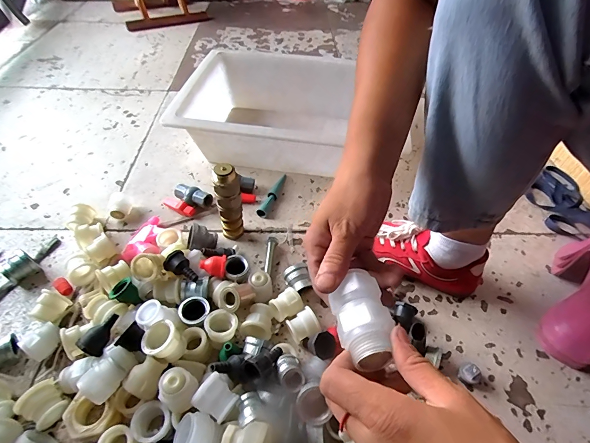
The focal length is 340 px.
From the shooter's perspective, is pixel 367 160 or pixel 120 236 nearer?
pixel 367 160

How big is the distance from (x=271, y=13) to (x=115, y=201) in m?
1.133

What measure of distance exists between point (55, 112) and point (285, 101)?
0.595 meters

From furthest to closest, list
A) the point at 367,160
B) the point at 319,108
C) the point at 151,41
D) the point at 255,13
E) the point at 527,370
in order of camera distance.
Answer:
the point at 255,13
the point at 151,41
the point at 319,108
the point at 527,370
the point at 367,160

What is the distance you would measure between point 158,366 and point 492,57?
44.3cm

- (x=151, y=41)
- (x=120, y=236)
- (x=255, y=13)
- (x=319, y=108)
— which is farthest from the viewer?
(x=255, y=13)

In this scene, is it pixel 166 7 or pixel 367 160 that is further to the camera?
pixel 166 7

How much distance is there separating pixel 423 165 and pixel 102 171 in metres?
0.642

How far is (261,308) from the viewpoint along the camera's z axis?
47.1 centimetres

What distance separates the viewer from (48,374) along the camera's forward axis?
42.7 centimetres

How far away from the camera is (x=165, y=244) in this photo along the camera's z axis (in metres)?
0.551

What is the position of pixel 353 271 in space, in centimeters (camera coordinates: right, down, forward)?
(4.6, 4.0, 26.6)

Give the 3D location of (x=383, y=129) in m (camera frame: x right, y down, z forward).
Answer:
(0.078, -0.081, 0.297)

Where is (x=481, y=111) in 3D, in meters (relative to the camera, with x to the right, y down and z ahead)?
(0.147, -0.086, 0.264)

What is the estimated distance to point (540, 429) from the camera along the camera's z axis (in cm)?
41.6

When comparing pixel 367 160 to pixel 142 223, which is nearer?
pixel 367 160

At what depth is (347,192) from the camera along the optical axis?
0.908ft

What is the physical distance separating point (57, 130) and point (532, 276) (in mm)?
1036

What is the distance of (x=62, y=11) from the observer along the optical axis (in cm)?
137.3

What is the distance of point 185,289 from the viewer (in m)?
0.485

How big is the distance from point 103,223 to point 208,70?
403 mm

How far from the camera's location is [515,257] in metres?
0.596

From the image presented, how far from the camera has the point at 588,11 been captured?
0.197 meters
